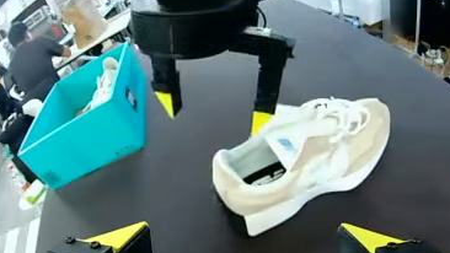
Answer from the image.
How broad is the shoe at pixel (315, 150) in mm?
119 mm.
